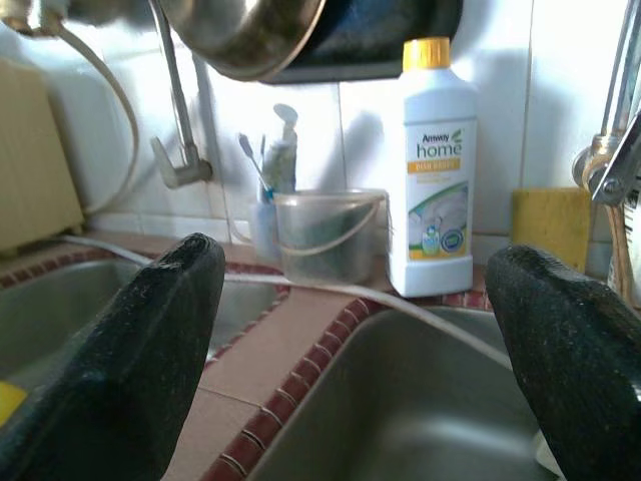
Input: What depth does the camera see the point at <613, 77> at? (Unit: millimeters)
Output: About 325 mm.
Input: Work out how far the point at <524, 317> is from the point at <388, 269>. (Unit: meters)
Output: About 0.332 m.
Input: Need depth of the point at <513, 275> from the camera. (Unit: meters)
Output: About 0.087 m.
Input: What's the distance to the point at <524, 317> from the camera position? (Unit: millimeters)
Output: About 82 mm.
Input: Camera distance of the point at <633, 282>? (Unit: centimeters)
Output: About 33.1 cm.
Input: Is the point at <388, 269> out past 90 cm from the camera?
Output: No.
